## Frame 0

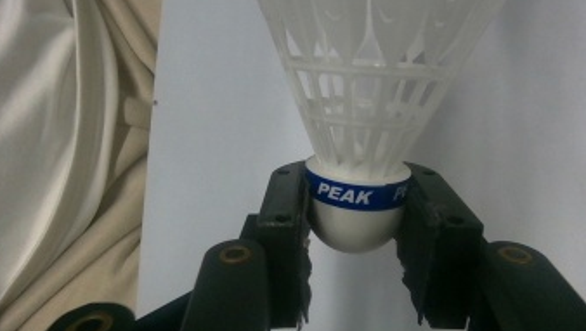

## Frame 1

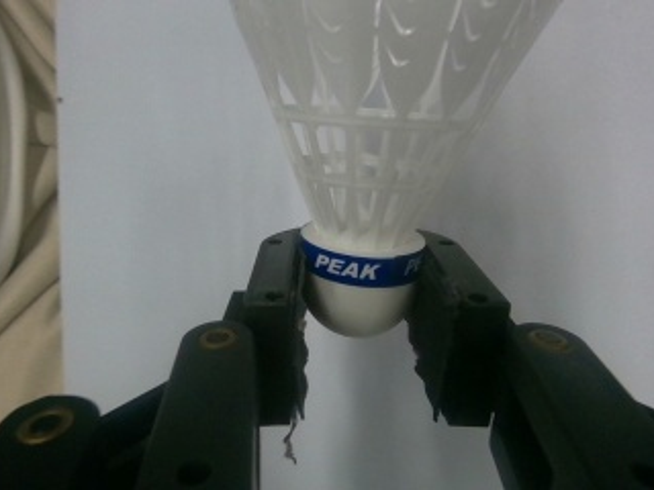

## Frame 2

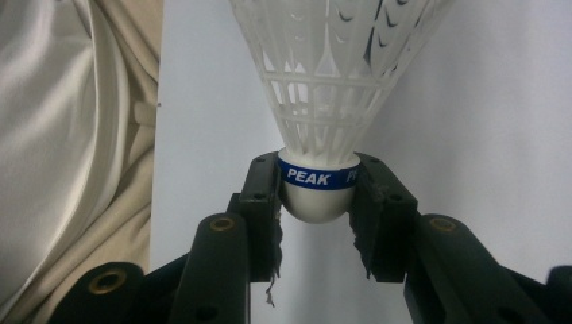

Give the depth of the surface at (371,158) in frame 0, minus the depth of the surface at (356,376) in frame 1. -0.099 meters
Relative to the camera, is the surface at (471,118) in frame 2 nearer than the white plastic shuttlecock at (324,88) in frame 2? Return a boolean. false
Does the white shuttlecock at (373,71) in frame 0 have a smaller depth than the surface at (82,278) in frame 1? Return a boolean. true
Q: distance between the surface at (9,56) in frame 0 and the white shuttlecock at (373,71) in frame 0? 0.224 meters
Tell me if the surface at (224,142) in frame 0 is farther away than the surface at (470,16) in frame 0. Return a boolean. true
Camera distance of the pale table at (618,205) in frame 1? 0.184 meters
